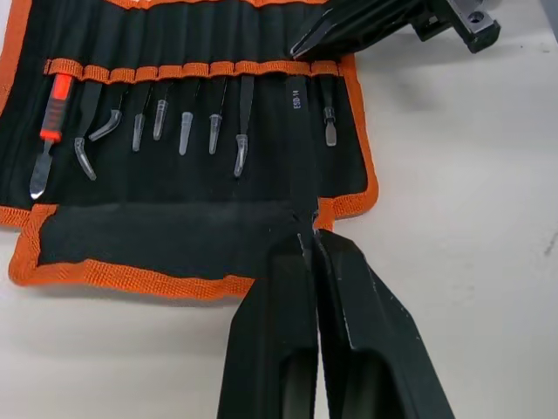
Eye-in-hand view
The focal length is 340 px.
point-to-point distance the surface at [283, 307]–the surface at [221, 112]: 15 cm.
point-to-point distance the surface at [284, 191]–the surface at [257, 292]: 11 cm.
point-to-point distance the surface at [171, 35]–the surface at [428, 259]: 20 cm.
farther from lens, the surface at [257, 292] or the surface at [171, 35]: The surface at [171, 35].
